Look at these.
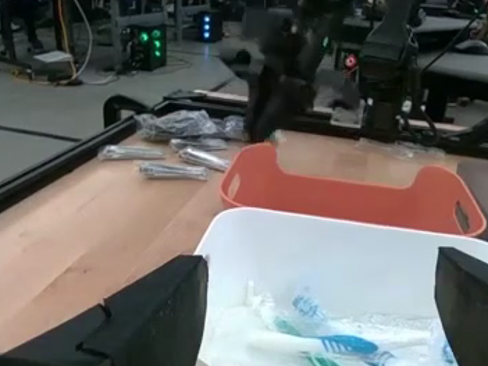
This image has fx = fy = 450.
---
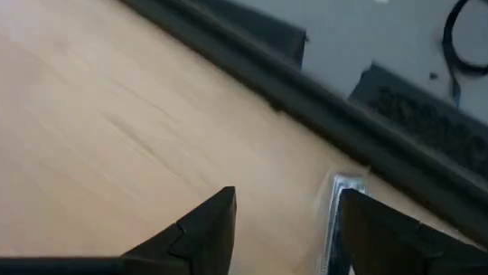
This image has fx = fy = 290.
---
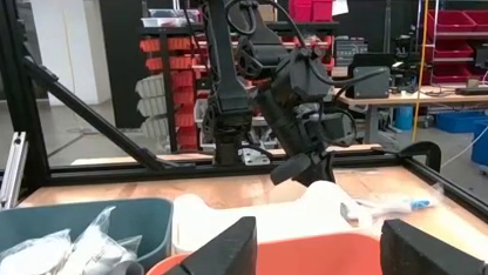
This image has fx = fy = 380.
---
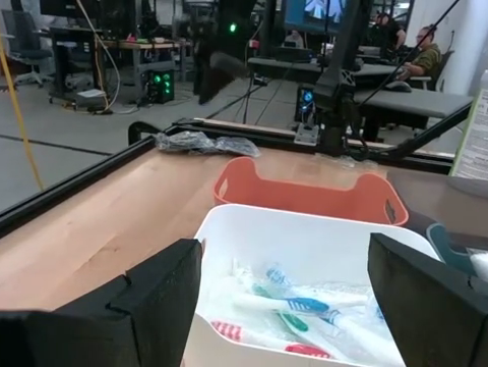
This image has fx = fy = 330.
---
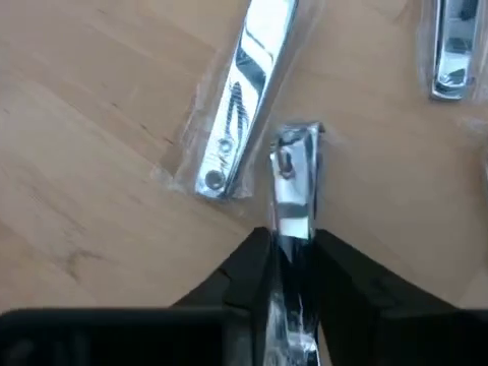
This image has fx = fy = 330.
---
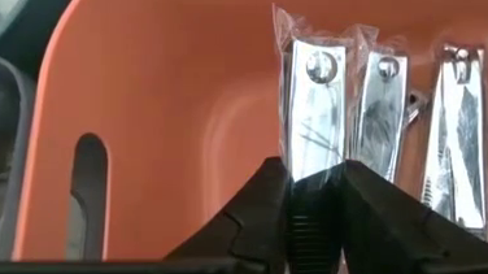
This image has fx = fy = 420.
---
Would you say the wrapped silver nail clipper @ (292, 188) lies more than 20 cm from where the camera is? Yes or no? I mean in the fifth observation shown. no
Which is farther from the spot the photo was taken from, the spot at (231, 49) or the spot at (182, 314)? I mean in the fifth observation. spot at (231, 49)
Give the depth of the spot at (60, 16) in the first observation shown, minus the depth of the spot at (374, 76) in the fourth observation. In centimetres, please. 248.1
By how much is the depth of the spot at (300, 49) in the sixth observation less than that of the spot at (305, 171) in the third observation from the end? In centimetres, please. 52.5
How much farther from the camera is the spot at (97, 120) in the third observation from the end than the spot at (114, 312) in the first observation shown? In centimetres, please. 338.4
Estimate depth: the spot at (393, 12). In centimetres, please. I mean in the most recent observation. 14.6
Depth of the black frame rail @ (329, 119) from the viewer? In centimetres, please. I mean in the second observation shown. 16.1
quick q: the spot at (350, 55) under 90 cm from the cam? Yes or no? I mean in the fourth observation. yes
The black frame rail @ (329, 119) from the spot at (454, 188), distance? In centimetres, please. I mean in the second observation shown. 7.3
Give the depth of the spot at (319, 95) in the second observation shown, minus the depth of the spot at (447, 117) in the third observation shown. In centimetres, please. -334.9
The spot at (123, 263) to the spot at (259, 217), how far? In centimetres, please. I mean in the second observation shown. 12.7
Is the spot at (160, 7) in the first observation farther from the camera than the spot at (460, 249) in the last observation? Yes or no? yes
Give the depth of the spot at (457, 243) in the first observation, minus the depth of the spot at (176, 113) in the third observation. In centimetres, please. -239.9
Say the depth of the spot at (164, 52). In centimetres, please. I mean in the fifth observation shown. 10.7
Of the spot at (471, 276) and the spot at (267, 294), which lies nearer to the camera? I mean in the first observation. spot at (471, 276)
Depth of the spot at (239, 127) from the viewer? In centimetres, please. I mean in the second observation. 17.6
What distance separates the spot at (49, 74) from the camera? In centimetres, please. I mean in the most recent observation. 12.2
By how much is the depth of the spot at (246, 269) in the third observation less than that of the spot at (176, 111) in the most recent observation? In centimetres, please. 7.9
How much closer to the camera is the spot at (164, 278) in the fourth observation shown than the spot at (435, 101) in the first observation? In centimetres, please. 95.9
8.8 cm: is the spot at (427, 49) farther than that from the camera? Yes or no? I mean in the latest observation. yes
